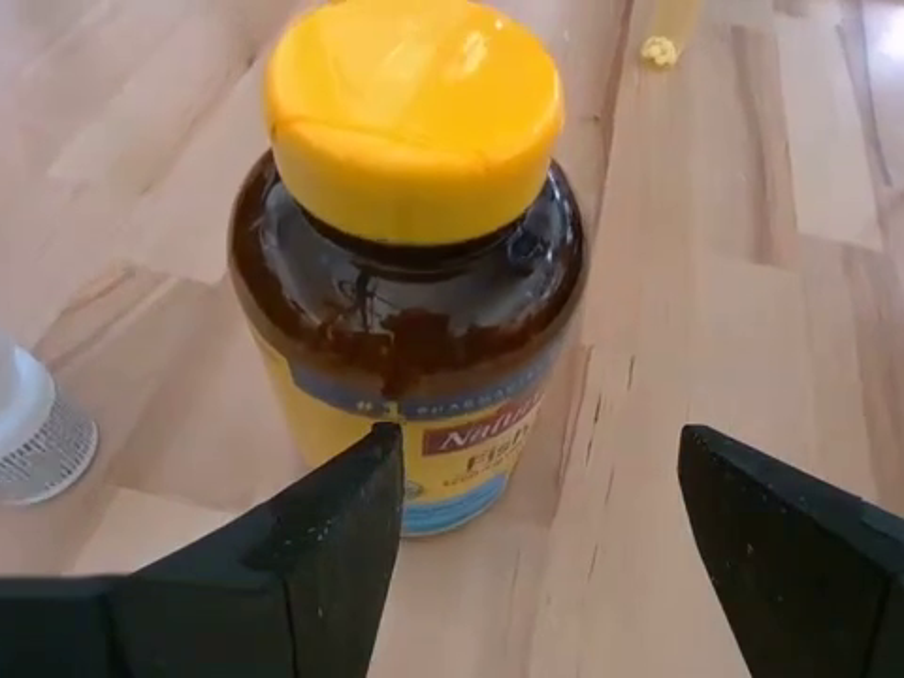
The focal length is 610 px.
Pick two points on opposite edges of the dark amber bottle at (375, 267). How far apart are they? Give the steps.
Real size ≈ 6.7 cm
Edge pixels: (230, 267), (584, 267)
Apparent size = 584 - 230 = 354 px
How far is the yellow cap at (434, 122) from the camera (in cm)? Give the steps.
Real size ≈ 4.4 cm
Edge pixels: (268, 122), (562, 122)
Apparent size = 562 - 268 = 294 px
Distance = focal length * real size / apparent size = 610 * 4.4 / 294 = 9.1 cm
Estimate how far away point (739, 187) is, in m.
0.298
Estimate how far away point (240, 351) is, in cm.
21.7
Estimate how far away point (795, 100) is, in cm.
34.5
